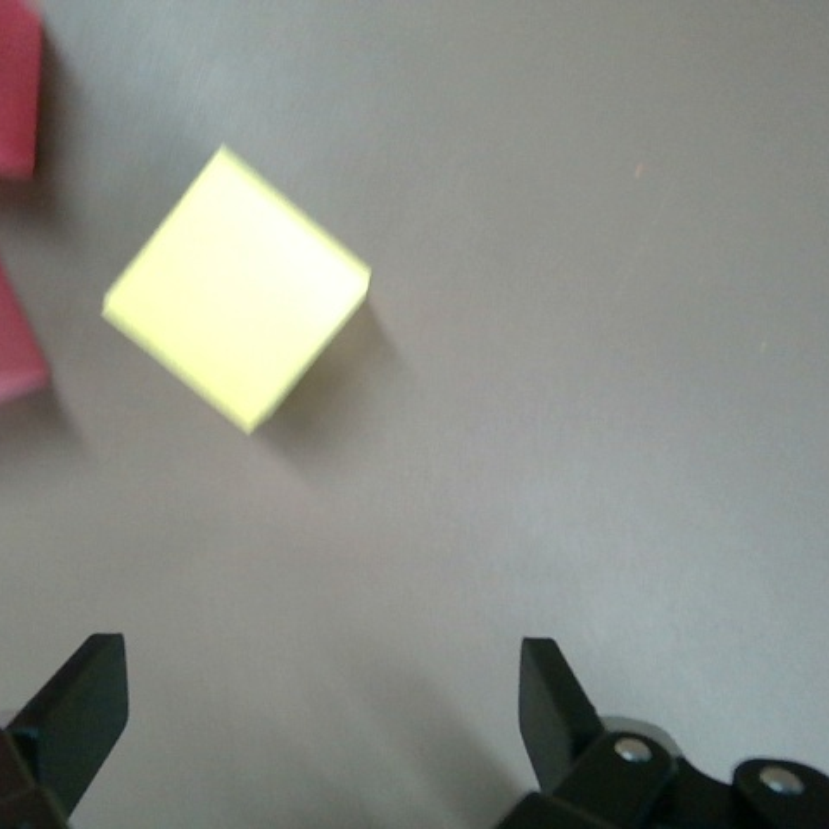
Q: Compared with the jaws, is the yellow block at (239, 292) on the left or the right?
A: Left.
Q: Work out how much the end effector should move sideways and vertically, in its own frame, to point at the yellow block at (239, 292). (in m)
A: 0.028 m to the left and 0.098 m up.
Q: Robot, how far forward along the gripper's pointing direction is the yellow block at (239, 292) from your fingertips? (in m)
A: 0.051 m.
